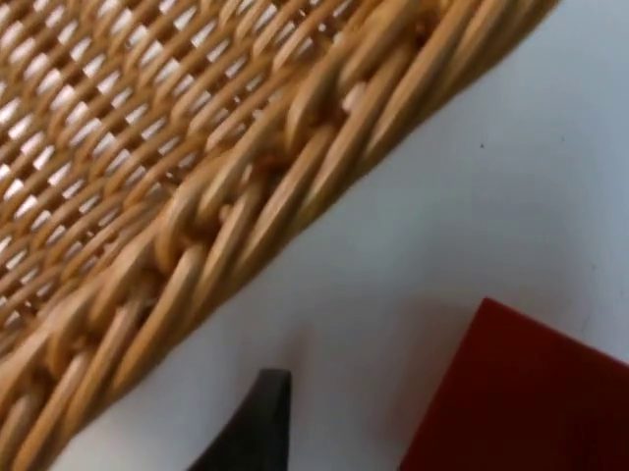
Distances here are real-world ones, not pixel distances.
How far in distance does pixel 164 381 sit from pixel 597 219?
0.154 meters

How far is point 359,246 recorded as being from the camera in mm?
206

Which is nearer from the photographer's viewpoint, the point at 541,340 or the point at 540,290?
the point at 541,340

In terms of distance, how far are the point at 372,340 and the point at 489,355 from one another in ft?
0.211

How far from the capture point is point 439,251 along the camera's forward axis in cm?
19.8

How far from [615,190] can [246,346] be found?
130 mm

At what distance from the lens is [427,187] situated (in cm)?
20.3

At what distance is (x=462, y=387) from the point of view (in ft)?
0.451

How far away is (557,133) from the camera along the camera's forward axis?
0.196 metres

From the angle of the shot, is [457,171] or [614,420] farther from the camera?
[457,171]

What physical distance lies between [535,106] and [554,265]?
5.4cm

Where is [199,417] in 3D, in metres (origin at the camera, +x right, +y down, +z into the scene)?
(-0.040, 0.058, 0.209)

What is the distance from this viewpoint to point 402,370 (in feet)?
0.638

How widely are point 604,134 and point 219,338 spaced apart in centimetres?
14.4

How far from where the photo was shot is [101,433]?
0.218m

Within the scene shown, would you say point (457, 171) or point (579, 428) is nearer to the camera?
point (579, 428)

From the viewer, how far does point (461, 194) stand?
0.200m

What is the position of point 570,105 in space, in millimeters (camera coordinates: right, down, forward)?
(84, -48, 197)

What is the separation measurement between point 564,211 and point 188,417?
0.470 ft

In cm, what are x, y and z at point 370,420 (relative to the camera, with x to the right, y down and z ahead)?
(1.8, 5.4, 19.4)

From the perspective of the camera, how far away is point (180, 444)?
0.686 feet
